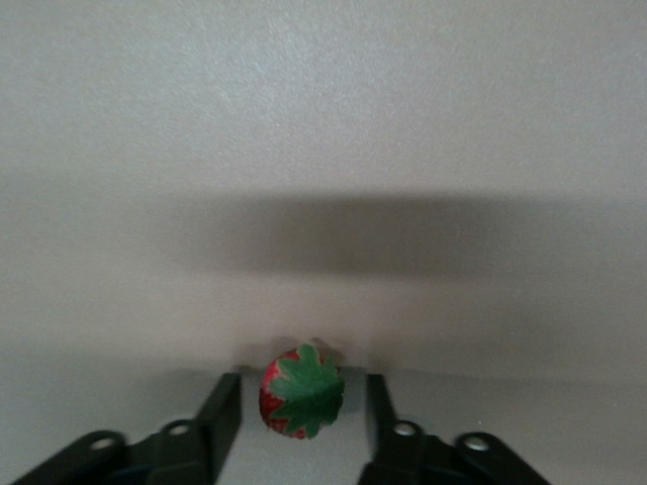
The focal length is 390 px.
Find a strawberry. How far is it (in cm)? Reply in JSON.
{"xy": [301, 386], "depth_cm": 13.7}
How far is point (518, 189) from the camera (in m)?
0.137
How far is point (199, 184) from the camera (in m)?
0.141
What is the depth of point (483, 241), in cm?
14.2
